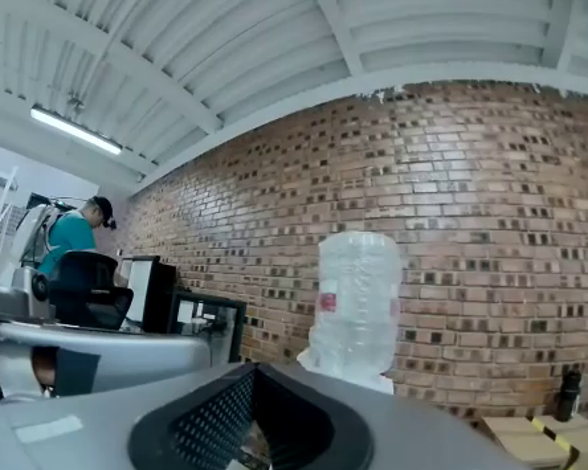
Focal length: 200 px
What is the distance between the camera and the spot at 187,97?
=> Close to 5.3 feet.
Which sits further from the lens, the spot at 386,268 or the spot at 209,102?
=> The more distant is the spot at 209,102.
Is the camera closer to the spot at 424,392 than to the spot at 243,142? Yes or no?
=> yes
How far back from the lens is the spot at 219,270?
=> It's about 4.1 feet away.
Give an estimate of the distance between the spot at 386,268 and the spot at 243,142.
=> Around 5.0 feet, point to point.
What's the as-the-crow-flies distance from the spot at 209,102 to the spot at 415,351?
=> Around 8.2 feet, point to point.
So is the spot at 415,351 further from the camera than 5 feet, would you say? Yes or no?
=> no
